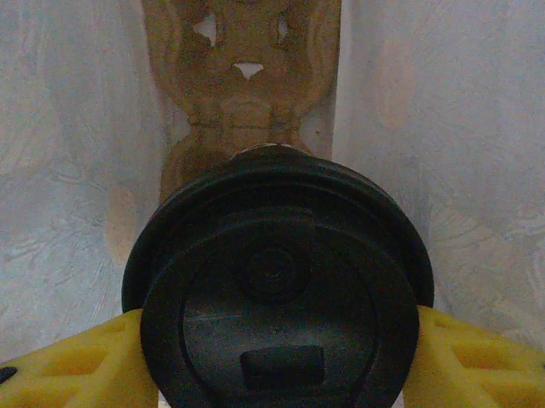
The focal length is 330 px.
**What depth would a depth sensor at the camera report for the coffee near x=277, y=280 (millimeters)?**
75 millimeters.

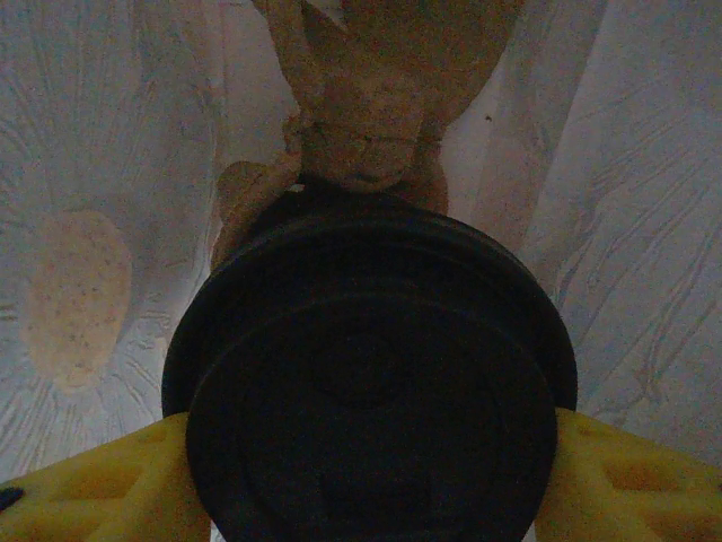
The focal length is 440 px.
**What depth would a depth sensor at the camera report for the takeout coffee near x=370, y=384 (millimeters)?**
74 millimeters.

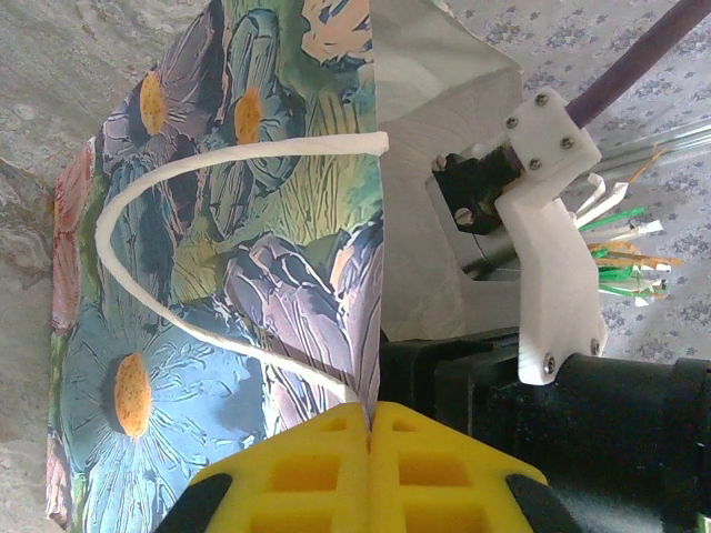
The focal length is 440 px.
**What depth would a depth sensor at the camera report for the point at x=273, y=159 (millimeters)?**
118 millimeters.

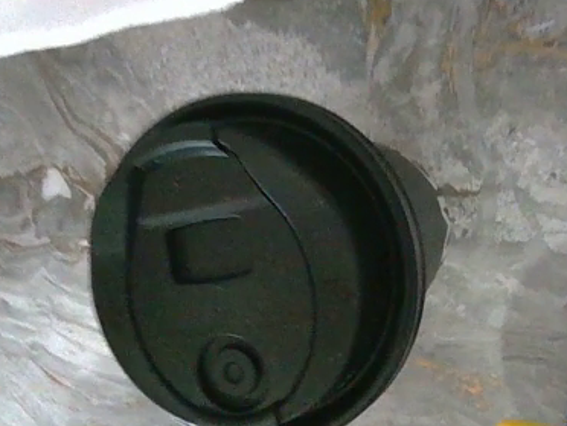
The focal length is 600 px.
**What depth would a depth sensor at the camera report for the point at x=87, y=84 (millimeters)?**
314 millimeters.

